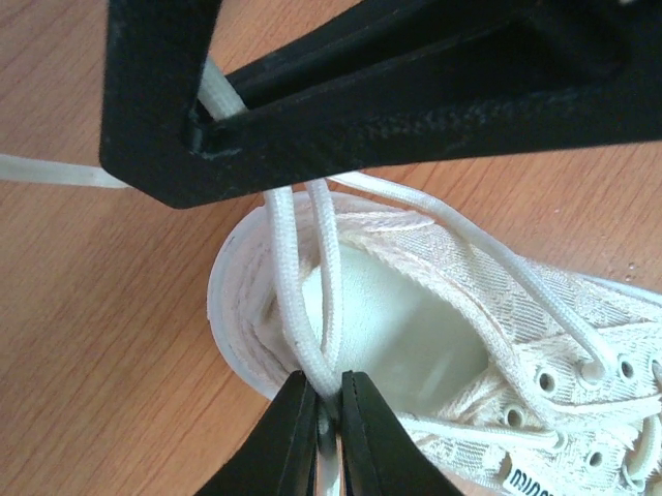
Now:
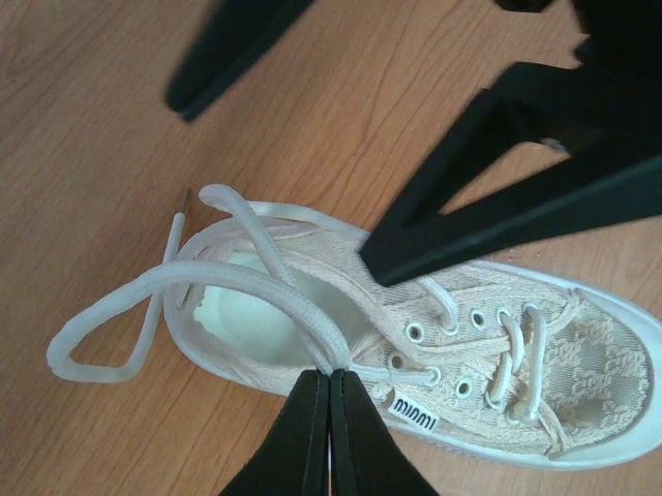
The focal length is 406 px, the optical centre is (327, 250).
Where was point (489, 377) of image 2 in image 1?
[629, 447]
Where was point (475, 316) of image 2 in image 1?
[623, 365]
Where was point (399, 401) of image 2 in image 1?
[517, 472]
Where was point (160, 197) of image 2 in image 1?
hidden
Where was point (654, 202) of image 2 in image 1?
moved
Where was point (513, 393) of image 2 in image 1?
[656, 469]
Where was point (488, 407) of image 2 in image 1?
[625, 486]
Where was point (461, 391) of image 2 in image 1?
[593, 462]
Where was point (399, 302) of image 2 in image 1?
[534, 339]
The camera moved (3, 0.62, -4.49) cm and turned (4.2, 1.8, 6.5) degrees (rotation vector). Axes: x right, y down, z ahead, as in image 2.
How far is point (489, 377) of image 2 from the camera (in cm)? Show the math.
Same point in image 1: (629, 447)
Lens distortion: small
With the camera's turn undone = (629, 447) rotated by (-4.2, -1.8, -6.5) degrees = (642, 444)
Disparity in x = 642 - 489 = 153 px
Pixels from centre = 642 - 327 = 315 px
Depth = (focal length * move right - pixels from centre * move ahead) / disparity = (406 * 3 - 315 * (-4.49)) / 153 = (1218 - (-1414.35)) / 153 = 2632.35 / 153 = 17.2 cm
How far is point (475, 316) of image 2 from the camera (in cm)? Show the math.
Same point in image 1: (623, 365)
Lens distortion: small
With the camera's turn undone = (623, 365) rotated by (-4.2, -1.8, -6.5) degrees = (622, 361)
Disparity in x = 622 - 475 = 147 px
Pixels from centre = 622 - 327 = 295 px
Depth = (focal length * move right - pixels from centre * move ahead) / disparity = (406 * 3 - 295 * (-4.49)) / 147 = (1218 - (-1324.55)) / 147 = 2542.55 / 147 = 17.3 cm
